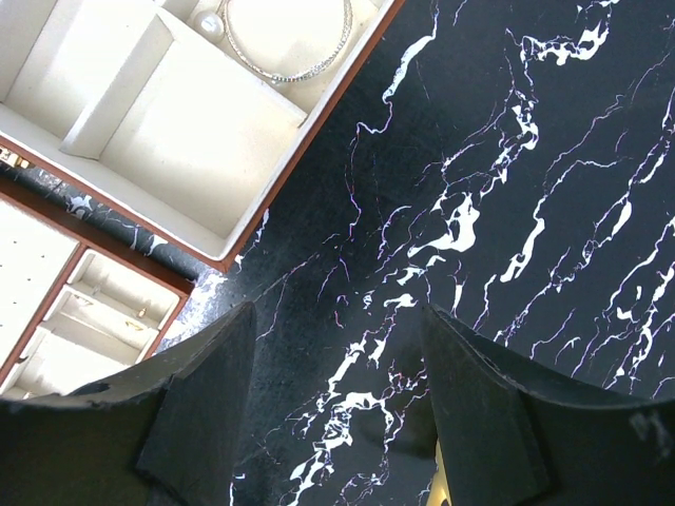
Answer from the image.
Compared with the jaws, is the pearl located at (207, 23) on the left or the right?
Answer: Left.
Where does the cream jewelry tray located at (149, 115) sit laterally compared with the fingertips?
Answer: Left by 0.103 m.
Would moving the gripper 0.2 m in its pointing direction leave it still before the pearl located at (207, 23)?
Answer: No.
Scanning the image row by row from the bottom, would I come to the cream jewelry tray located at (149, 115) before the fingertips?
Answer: No.
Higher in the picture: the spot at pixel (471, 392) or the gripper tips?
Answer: The gripper tips.
